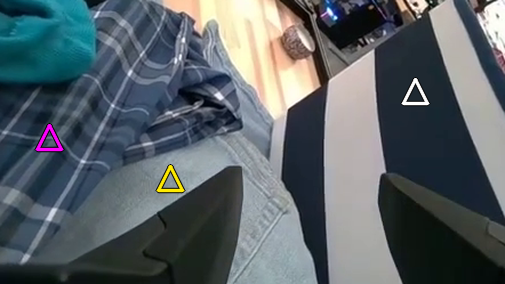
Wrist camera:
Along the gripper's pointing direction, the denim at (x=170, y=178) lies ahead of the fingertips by 3.3 inches.
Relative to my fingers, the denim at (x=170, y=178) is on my left.
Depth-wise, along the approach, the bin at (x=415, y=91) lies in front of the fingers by 7.8 inches.
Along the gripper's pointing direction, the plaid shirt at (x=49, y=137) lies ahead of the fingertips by 1.7 inches.
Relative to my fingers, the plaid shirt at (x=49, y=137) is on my left.
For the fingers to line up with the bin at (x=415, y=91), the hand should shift 4.0 inches to the right.
